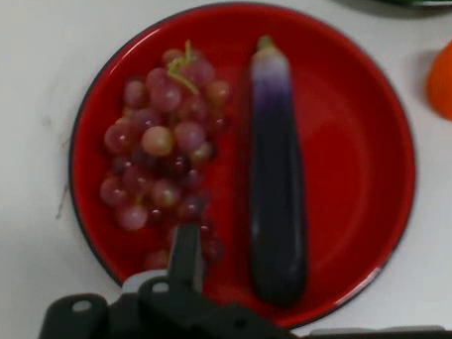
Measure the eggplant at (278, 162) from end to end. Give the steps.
Real size ≈ 18.8 cm
Edge pixels: (278, 50), (278, 305)
Size in the image = 305 - 50 = 255 px
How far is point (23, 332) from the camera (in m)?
0.426
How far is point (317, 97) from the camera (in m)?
0.465
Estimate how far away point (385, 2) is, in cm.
46.6
